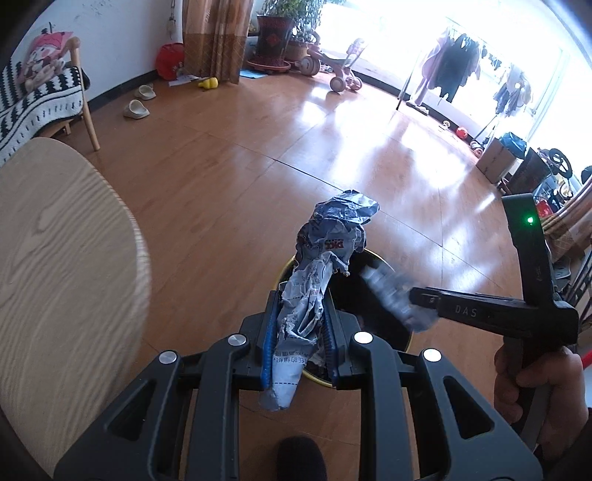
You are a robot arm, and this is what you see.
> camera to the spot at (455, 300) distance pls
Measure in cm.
roughly 12.5 cm
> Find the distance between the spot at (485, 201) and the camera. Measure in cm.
roughly 126.1 cm
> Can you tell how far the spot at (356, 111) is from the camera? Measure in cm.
roughly 148.6 cm
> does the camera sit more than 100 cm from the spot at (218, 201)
no
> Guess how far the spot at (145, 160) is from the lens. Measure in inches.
roughly 29.7 in
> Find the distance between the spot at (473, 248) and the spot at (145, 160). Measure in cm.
roughly 156.7 cm
